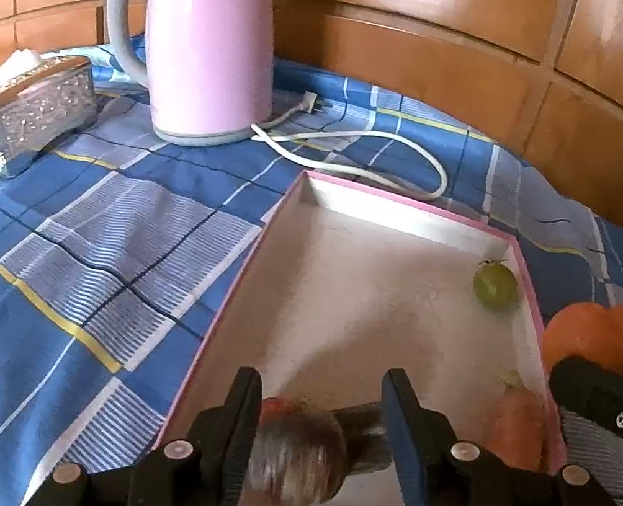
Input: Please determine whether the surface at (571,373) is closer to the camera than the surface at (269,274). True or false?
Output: True
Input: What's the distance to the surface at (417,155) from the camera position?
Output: Around 44.3 cm
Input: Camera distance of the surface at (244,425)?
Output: Around 9.2 cm
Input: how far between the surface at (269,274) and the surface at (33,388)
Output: Around 16.3 cm
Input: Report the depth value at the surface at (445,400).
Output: Around 19.6 cm
